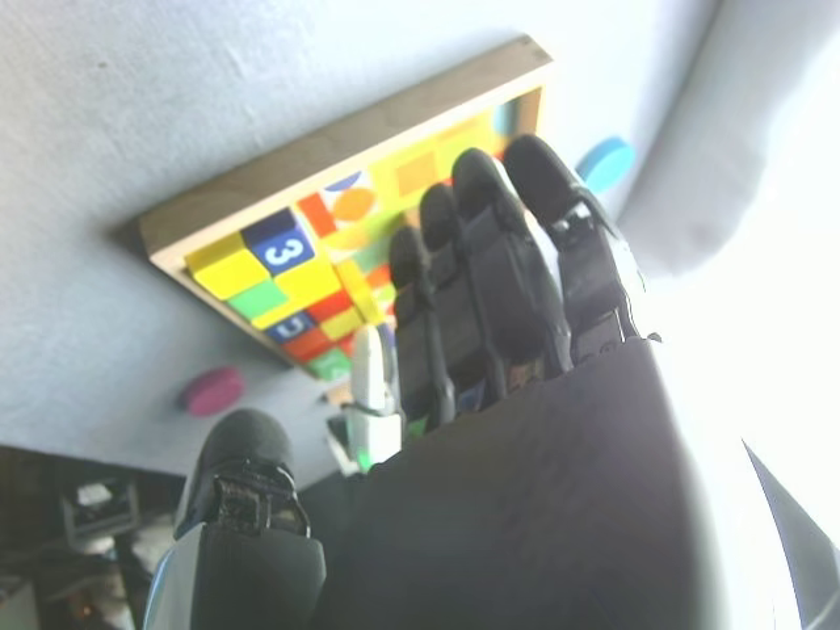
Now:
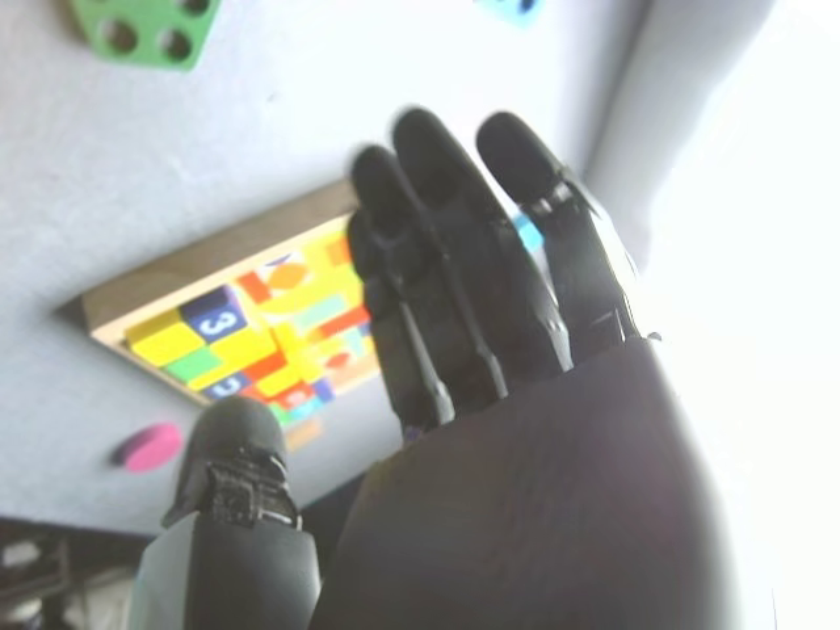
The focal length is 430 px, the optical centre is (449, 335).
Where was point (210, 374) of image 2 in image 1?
[275, 312]
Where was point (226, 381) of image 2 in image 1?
[290, 320]
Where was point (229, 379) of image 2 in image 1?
[293, 319]
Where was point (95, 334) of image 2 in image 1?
[154, 258]
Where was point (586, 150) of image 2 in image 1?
[689, 59]
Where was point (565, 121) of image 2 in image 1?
[672, 19]
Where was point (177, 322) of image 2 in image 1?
[241, 249]
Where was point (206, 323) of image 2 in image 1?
[271, 251]
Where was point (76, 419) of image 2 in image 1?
[139, 359]
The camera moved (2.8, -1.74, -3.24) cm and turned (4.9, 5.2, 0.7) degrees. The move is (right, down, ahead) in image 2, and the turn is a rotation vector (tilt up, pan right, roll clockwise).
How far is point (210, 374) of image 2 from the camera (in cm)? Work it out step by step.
In image 1: (275, 312)
Lens distortion: small
With the camera's turn undone = (275, 312) rotated by (-4.9, -5.2, -0.7) degrees = (228, 351)
Shift in y = 351 - 374 = -23 px
Pixels from centre = 351 - 335 = 16 px
Depth = (focal length · move down - pixels from centre · move ahead) / shift = (430 · (-1.74) - 16 · (-3.24)) / (-23) = (-748.2 - (-51.84)) / (-23) = -696.36 / (-23) = 30.3 cm
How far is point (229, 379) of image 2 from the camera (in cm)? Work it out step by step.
In image 1: (293, 319)
Lens distortion: small
With the camera's turn undone = (293, 319) rotated by (-4.9, -5.2, -0.7) degrees = (247, 358)
Shift in y = 358 - 379 = -21 px
Pixels from centre = 358 - 335 = 23 px
Depth = (focal length · move down - pixels from centre · move ahead) / shift = (430 · (-1.74) - 23 · (-3.24)) / (-21) = (-748.2 - (-74.52)) / (-21) = -673.68 / (-21) = 32.1 cm
